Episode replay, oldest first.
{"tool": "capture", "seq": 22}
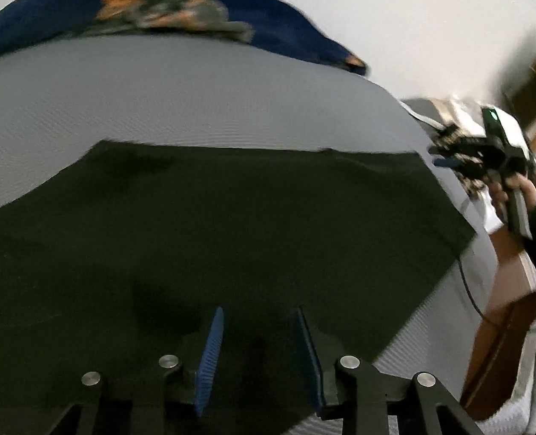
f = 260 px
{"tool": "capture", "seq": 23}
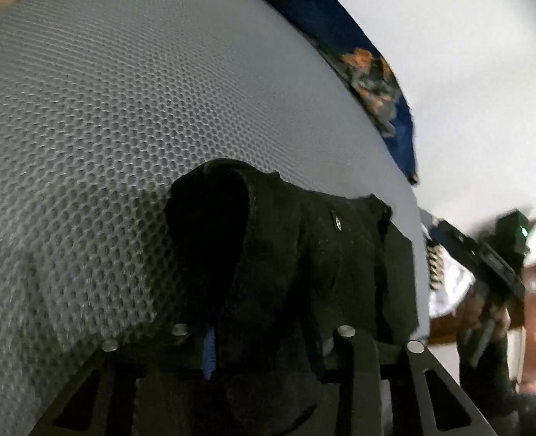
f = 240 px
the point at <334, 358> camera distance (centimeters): 6
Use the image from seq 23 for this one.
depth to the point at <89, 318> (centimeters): 6
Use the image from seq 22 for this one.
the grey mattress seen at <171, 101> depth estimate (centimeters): 26
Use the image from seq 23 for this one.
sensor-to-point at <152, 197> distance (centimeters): 9
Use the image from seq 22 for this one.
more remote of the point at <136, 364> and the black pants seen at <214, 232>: black pants seen at <214, 232>
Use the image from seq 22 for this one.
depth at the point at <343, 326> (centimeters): 18
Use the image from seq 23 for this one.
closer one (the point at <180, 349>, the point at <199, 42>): point at <180, 349>
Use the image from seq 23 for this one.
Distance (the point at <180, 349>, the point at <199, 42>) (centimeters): 19
